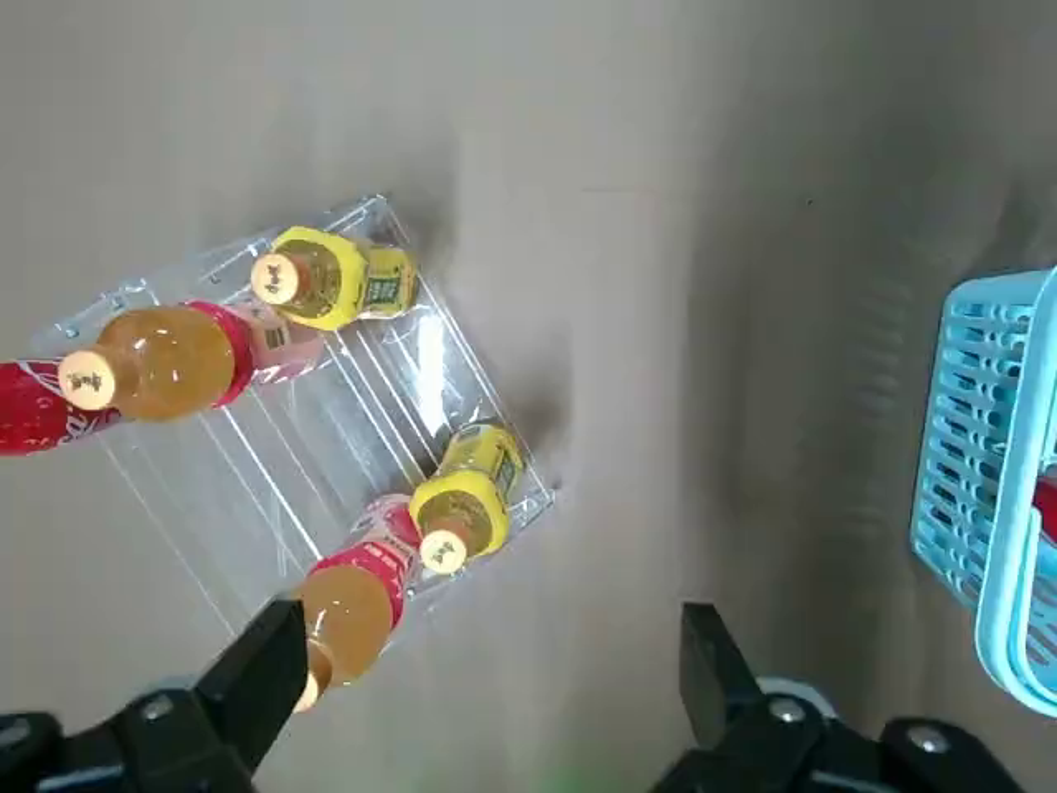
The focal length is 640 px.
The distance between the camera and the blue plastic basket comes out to 46.8 centimetres.
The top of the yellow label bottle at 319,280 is 22.2 centimetres above the work surface.
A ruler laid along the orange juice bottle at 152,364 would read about 9.0 centimetres.
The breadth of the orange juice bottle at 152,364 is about 5.9 centimetres.
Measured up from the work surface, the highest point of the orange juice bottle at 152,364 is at 29.6 centimetres.
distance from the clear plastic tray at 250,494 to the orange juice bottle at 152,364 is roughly 32.9 centimetres
